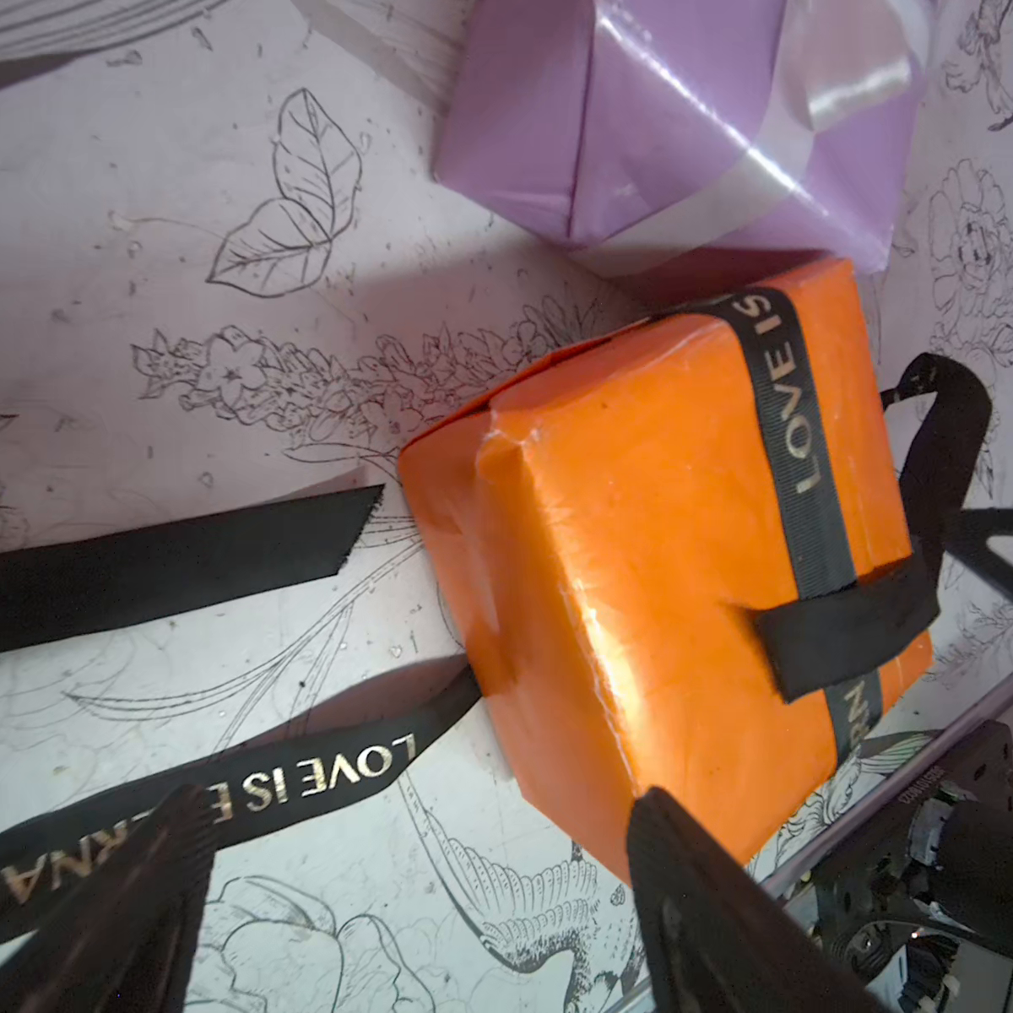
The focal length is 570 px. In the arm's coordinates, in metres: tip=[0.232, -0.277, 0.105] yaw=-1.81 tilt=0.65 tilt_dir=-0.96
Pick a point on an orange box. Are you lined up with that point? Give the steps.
Orange box: at (652, 571)
Spot straight below the gripper: (291, 666)
Offset right in the image ~ 0.069 m
Offset up in the image ~ 0.032 m
Image right, in the arm's axes = (cos(yaw), sin(yaw)) = (cos(-1.81), sin(-1.81)) = (-0.237, -0.972)
Image up, in the arm's axes = (-sin(yaw), cos(yaw)) = (0.972, -0.237)
Move = offset right * image right + offset up * image up = 0.069 * (-0.237, -0.972) + 0.032 * (0.972, -0.237) = (0.015, -0.075) m
New position = tip + move = (0.232, -0.277) + (0.015, -0.075) = (0.247, -0.352) m
Distance to move = sqrt(0.015**2 + (-0.075)**2) = 0.076 m
Lined up (within 0.02 m)? 0.076 >= 0.02, so no
